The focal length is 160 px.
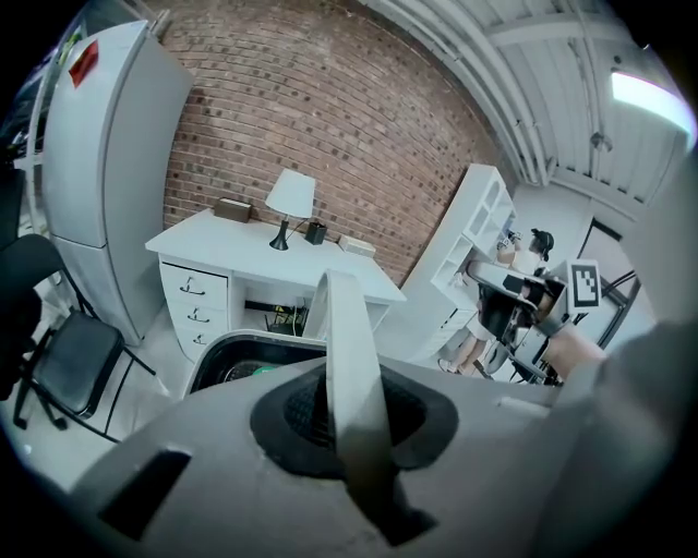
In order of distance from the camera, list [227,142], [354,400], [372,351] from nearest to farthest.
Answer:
[354,400] → [372,351] → [227,142]

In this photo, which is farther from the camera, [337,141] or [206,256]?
[337,141]

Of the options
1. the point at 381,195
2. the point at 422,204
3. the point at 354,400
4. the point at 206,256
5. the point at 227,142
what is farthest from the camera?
the point at 422,204

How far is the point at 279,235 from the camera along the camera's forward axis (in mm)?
758

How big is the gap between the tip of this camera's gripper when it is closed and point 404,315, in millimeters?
1635

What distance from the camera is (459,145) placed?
3.517ft

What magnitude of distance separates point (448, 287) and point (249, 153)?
1.937 metres

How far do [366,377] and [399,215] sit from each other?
4.609 ft

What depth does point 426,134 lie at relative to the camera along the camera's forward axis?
0.968 m

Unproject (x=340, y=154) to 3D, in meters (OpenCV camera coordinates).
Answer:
(-0.046, -0.772, 0.922)

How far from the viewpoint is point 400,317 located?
64.13 inches

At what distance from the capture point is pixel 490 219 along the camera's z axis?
4.152 feet

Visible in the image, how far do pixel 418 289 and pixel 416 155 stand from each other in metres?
1.168

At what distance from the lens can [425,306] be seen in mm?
1394

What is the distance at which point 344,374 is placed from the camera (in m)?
0.075

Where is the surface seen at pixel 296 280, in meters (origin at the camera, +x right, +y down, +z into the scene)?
(-0.201, 0.027, 0.619)

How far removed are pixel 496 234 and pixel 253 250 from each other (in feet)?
7.346

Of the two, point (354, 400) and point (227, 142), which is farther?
point (227, 142)

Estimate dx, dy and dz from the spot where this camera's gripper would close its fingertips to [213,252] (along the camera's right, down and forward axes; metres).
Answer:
(-0.527, -0.136, 0.417)

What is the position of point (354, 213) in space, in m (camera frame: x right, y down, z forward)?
(0.052, -0.451, 1.176)

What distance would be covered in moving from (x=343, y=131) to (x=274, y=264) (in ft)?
3.023

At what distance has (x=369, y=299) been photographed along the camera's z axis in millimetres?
798

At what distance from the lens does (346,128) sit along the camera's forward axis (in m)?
0.834

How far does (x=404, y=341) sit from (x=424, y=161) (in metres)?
1.645

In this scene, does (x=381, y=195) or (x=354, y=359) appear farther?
(x=381, y=195)

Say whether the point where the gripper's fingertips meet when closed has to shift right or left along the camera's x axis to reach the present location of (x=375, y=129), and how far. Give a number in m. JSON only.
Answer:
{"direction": "right", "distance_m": 0.177}

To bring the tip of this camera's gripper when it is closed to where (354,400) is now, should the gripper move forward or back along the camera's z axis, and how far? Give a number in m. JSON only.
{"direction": "back", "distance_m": 0.043}
